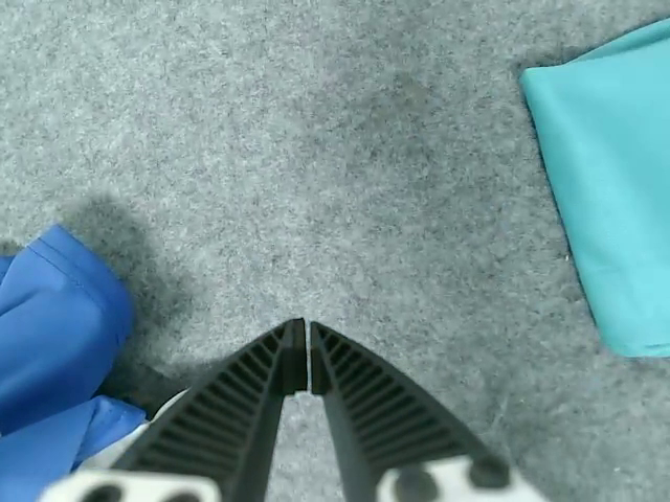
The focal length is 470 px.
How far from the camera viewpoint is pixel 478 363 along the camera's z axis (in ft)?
0.829

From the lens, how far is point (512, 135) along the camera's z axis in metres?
0.251

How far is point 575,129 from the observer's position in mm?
237

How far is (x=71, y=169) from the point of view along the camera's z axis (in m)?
0.279

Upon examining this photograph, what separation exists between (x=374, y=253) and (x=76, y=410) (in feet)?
0.510

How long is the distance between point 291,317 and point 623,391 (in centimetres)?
17.8

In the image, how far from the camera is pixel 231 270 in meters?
0.268

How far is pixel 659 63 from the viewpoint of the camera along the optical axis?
237 millimetres

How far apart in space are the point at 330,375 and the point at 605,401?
204 mm

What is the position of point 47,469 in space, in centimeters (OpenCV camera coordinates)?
(-10.3, 7.8, 17.0)

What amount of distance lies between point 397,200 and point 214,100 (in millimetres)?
119

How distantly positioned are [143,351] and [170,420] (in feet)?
0.660

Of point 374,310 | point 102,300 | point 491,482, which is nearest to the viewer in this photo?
point 491,482

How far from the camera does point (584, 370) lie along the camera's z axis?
24.7 cm

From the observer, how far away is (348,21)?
262mm

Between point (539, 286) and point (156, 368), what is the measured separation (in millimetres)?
217

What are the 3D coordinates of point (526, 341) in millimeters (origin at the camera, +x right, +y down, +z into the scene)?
(102, 47, 250)

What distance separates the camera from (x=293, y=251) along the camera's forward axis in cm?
26.4

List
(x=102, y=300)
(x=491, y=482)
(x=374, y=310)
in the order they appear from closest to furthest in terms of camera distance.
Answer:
1. (x=491, y=482)
2. (x=102, y=300)
3. (x=374, y=310)

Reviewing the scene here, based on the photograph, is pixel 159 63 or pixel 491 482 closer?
pixel 491 482

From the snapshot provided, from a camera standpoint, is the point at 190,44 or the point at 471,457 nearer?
the point at 471,457

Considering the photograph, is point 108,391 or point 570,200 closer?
point 570,200

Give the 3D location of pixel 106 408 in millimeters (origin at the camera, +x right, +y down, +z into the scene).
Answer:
(-91, 63, 190)
